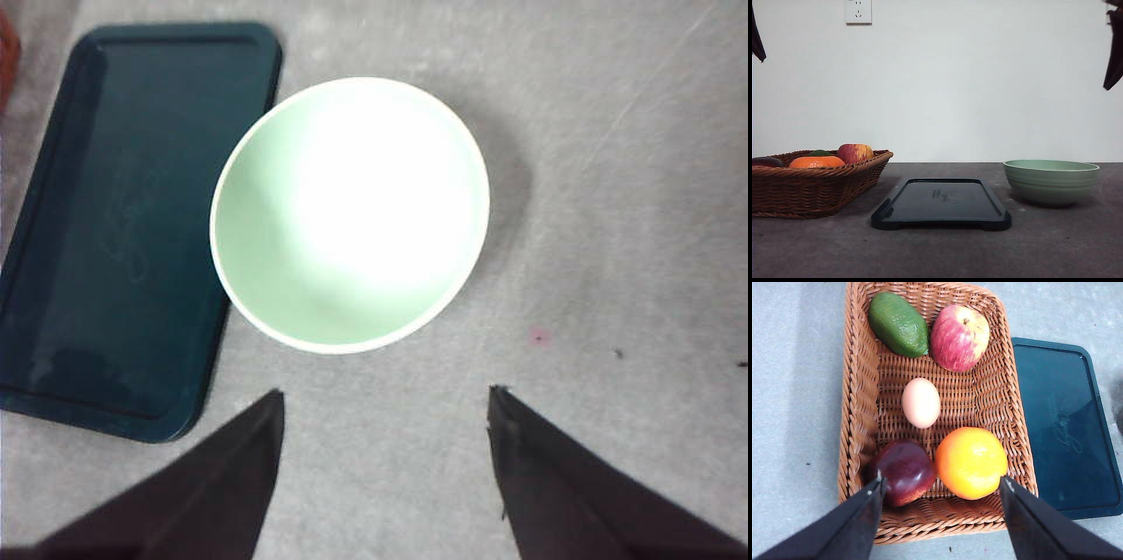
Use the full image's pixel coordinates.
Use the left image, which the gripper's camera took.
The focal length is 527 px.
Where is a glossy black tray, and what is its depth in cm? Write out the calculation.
Pixel: (120, 222)
Endpoints: (84, 427), (173, 23)
Size in pixels = √((173 − 84)² + (427 − 23)²) = 414 px
Real size ≈ 26.5 cm
Depth = focal length × real size ÷ size in pixels = 527 × 26.5 ÷ 414 = 33.7 cm
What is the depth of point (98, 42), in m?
0.374
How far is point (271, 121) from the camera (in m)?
0.273
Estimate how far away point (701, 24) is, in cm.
28.5
